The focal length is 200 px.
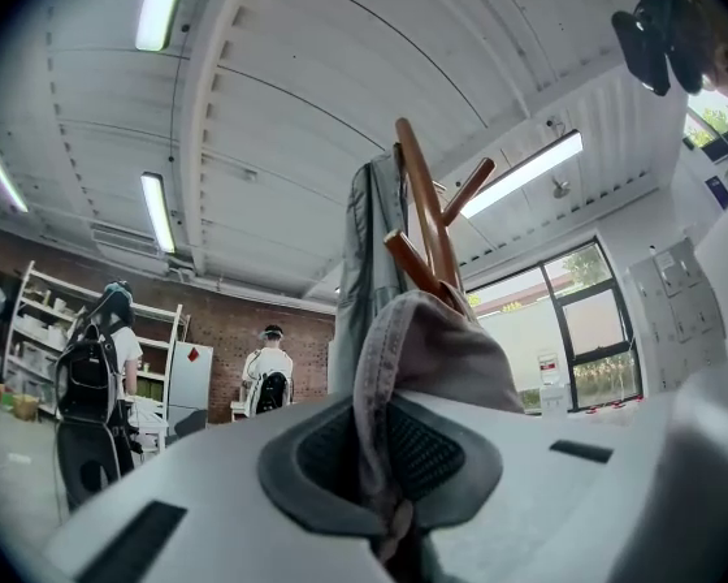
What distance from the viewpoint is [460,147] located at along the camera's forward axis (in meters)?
1.320

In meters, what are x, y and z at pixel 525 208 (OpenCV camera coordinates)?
(1.984, -1.043, 1.885)

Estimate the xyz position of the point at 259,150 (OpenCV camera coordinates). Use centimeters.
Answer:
(-89.7, -119.3, 136.2)

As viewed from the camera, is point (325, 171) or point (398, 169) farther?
point (325, 171)

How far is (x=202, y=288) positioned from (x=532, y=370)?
5.403m

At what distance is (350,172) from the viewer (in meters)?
1.637

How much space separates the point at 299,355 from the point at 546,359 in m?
3.904

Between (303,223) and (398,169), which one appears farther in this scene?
(303,223)

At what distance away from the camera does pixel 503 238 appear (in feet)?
8.023

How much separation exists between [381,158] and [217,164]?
1.961m

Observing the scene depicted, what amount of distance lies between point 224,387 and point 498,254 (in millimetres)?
4868

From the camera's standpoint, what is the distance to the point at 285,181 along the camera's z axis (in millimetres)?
1687

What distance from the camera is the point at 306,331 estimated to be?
3.820m

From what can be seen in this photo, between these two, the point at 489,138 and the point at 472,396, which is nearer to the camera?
the point at 472,396

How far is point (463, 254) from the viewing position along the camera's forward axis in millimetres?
2866

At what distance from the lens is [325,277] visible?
123.10 inches

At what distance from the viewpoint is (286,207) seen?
1995 mm
